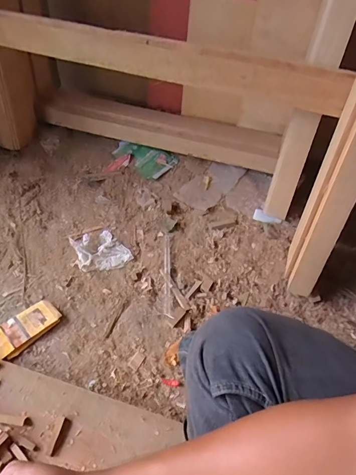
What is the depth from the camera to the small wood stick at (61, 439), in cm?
52.5
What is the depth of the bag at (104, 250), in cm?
76.1
